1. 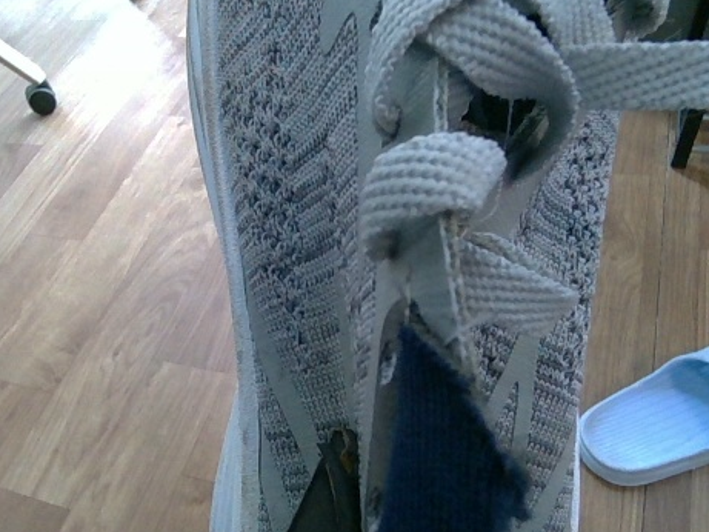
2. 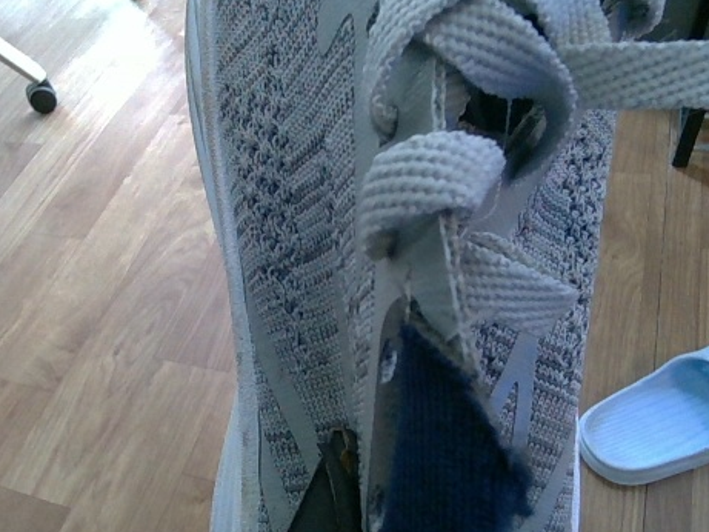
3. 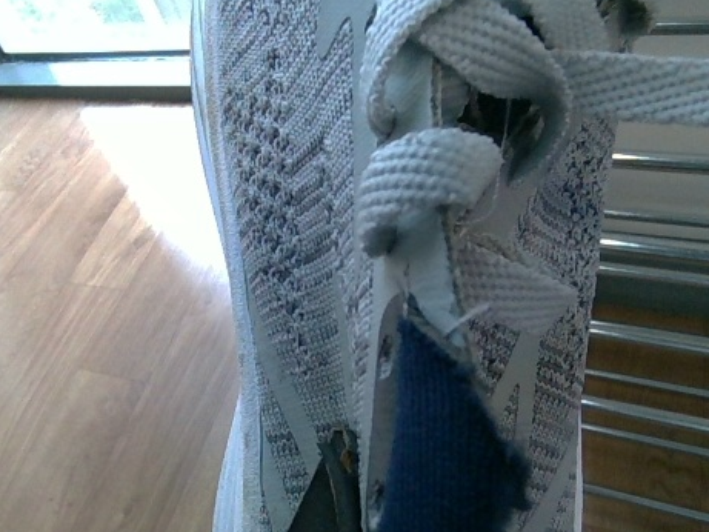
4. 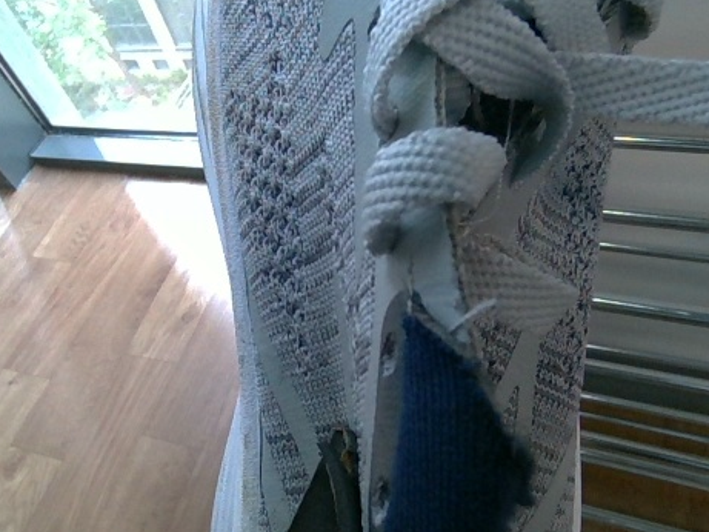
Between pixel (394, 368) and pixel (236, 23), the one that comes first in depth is pixel (394, 368).
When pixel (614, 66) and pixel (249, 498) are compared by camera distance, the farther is pixel (249, 498).
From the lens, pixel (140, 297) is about 106.0 centimeters away.
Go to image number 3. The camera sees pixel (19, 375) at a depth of 84.3 centimeters.
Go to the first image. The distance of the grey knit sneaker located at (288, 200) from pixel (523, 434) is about 5.5 centimeters.
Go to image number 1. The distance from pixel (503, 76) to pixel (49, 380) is 84.4 centimeters.
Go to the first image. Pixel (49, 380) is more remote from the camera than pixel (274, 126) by 67.0 centimeters.
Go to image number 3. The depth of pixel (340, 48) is 9.4 centimeters.
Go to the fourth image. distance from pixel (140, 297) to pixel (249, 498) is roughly 101.0 centimeters
